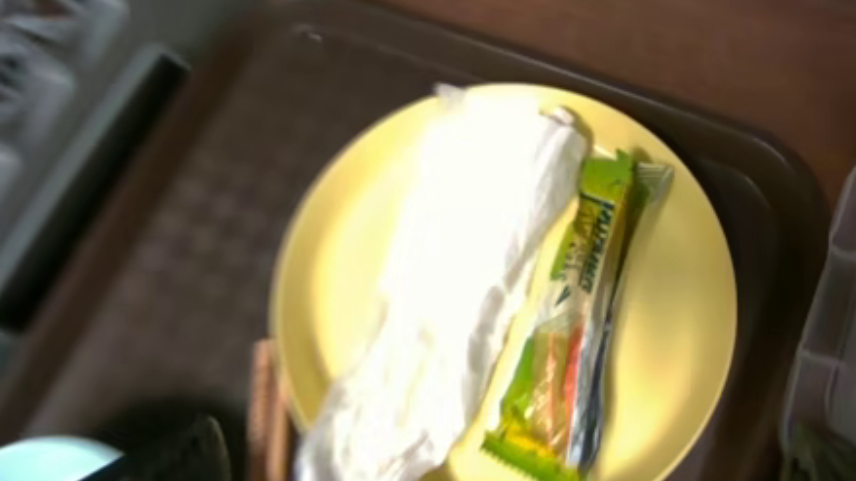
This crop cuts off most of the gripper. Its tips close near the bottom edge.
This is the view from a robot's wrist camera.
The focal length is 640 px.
Query: Is the round yellow plate at (679, 287) still farther away than 11 cm along the line the tool tip is pointing? (Y/N)
Result: Y
Query: what's the forward distance to the crumpled white paper napkin at (435, 304) from the fingertips along the approach axis
Give it in centimetres.
Result: Around 15.4 cm to go.
Query: Is the green-and-yellow snack wrapper at (574, 335) positioned less than 30 cm from the arm's fingertips? (Y/N)
Result: Y
Query: Give me the side offset to the round yellow plate at (679, 287), measured from the fingertips. Give it in centimetres.
Result: Maybe 7.2 cm right.
Query: lateral offset of the crumpled white paper napkin at (435, 304) from the end effector's fingertips. Give it in centimetres.
Result: Just about 2.6 cm left.
